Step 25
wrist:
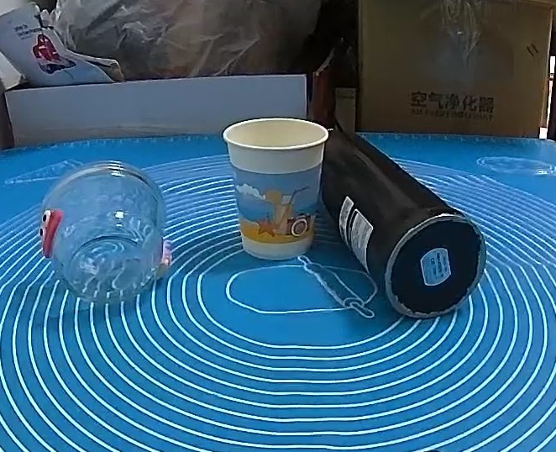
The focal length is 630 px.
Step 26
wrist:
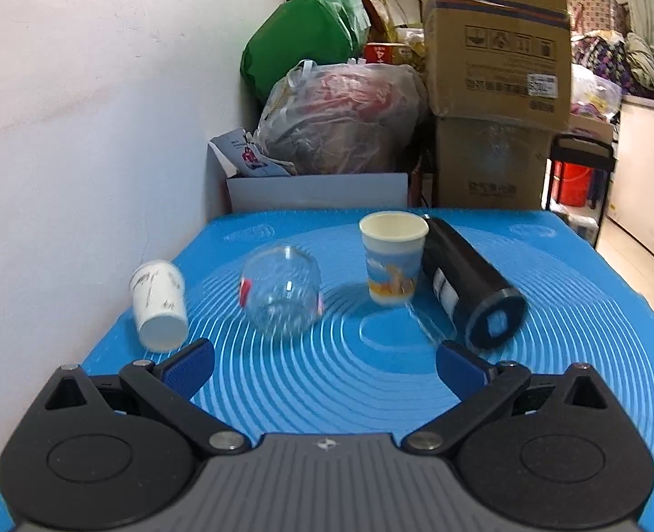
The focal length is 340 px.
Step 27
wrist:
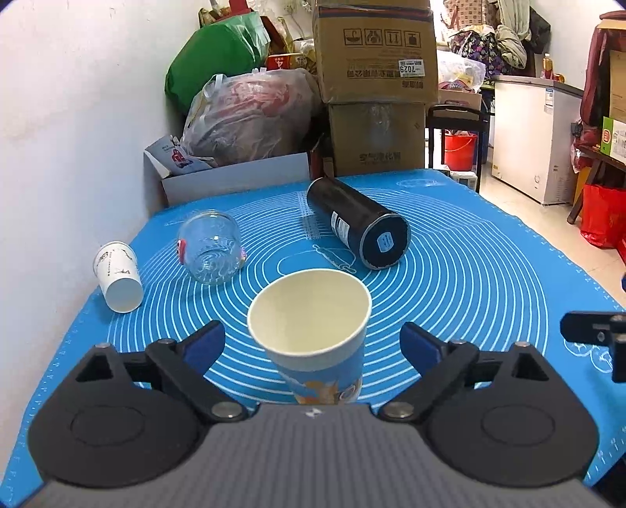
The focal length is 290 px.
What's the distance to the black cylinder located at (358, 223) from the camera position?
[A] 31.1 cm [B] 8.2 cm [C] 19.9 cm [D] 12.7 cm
[A]
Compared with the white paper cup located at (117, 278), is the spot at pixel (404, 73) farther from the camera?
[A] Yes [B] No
[A]
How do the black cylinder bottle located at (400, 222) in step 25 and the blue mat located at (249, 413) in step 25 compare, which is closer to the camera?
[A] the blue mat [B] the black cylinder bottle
[A]
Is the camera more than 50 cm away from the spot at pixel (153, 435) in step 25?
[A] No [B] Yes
[A]
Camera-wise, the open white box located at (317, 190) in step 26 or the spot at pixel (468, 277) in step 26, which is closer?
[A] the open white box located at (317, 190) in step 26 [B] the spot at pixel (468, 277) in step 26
[B]
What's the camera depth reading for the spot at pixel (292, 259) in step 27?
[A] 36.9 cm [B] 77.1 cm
[A]
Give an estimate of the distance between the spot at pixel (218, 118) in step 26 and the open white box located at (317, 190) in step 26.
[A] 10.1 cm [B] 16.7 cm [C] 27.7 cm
[C]
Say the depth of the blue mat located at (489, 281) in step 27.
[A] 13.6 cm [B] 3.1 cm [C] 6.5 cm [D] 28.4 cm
[D]
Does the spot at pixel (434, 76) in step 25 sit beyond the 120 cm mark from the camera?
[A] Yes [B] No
[B]
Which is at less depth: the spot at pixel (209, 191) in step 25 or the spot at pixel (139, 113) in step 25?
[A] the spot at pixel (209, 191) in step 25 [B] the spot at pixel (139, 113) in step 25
[A]
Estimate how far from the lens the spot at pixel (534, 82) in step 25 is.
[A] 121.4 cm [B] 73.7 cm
[B]
